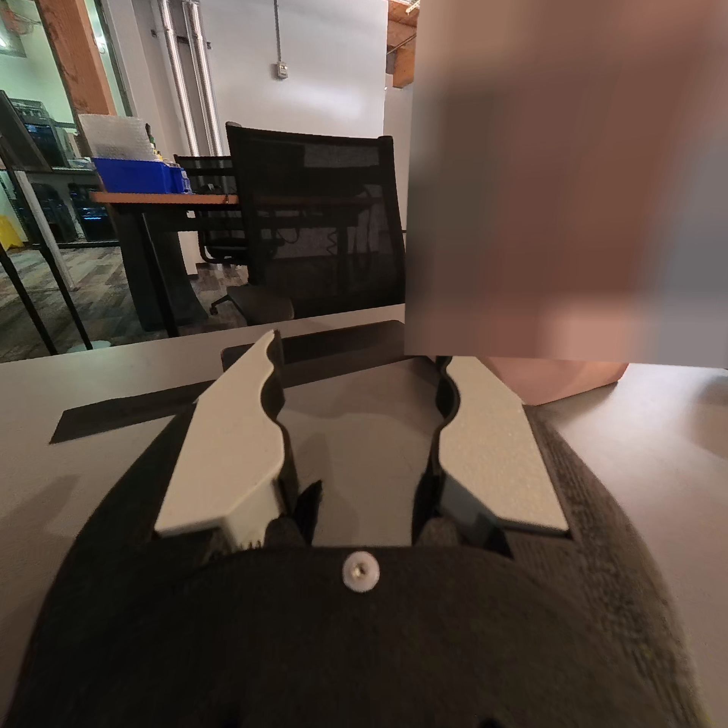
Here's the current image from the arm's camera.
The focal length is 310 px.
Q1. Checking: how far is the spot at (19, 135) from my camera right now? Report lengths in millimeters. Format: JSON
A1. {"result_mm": 1375}

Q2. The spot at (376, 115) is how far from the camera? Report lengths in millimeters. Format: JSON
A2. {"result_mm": 4119}

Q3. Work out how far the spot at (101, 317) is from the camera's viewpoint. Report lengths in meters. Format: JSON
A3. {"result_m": 2.358}

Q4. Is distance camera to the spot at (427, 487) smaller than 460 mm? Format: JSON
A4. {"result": true}

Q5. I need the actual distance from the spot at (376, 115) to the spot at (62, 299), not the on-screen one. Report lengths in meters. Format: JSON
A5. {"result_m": 4.221}

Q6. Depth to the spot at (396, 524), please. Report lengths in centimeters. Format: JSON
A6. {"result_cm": 18.0}

